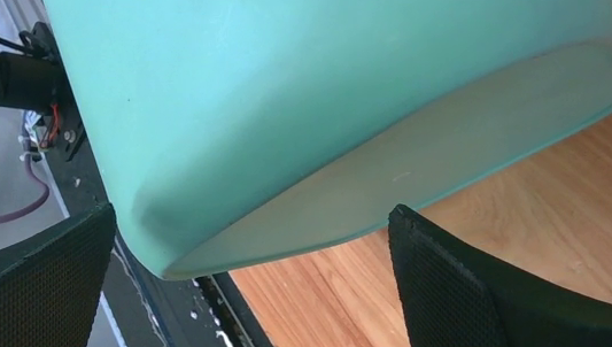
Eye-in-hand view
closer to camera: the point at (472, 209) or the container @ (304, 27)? Going with the container @ (304, 27).
